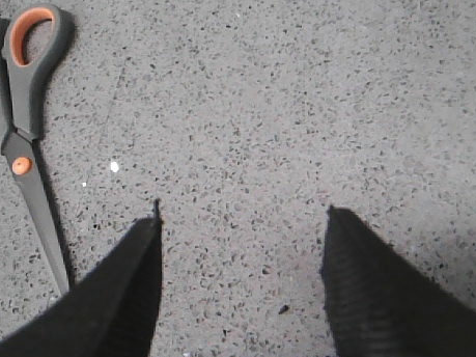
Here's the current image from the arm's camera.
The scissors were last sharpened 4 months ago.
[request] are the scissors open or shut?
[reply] The scissors look shut, with the blades together.
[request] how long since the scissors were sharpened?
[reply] 4 months
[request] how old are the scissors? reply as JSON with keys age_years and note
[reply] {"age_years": null, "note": "can't tell age from a photo"}
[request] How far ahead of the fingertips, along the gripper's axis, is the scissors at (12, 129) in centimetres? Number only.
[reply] 16.8
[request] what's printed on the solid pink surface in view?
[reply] The surface is speckled grey, not pink, and nothing is printed on it.
